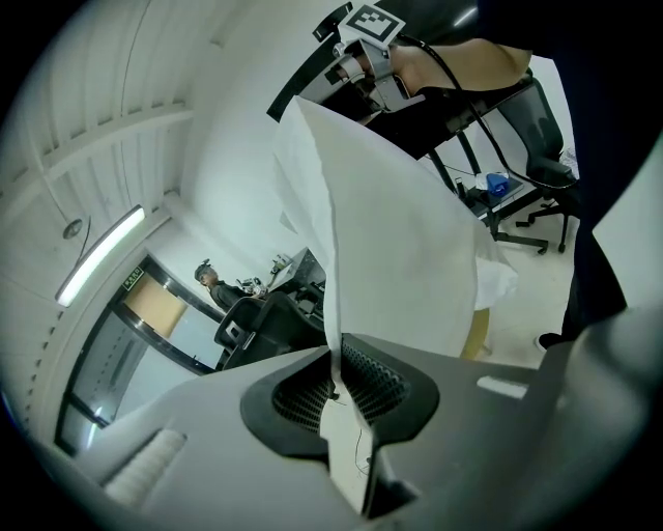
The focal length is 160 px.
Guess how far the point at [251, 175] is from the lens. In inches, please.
51 inches
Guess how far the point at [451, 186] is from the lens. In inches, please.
30 inches
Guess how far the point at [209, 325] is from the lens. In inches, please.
75 inches
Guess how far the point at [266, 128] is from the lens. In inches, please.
39 inches
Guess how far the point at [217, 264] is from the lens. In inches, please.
78 inches
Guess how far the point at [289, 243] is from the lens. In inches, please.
71 inches
